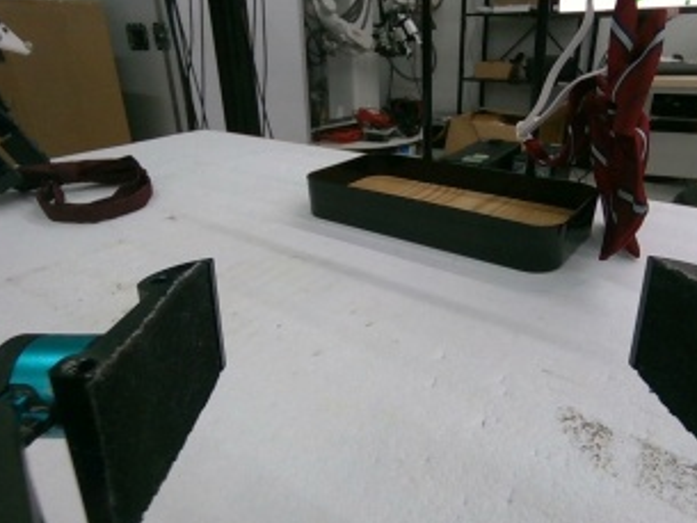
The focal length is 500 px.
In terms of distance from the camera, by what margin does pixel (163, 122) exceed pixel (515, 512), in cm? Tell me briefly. 207.7 cm.
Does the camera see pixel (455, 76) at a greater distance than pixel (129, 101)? yes
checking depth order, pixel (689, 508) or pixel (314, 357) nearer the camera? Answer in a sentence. It looks like pixel (689, 508) is nearer.
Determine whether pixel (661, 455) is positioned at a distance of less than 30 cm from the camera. yes
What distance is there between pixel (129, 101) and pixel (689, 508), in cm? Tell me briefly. Roughly 255.8 cm.
